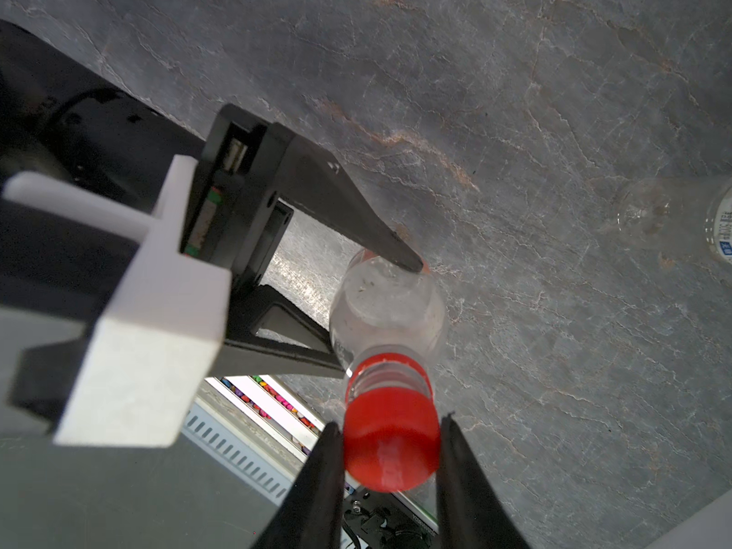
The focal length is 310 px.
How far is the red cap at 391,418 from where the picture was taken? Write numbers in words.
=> nine centimetres
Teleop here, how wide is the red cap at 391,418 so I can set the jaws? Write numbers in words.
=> three centimetres
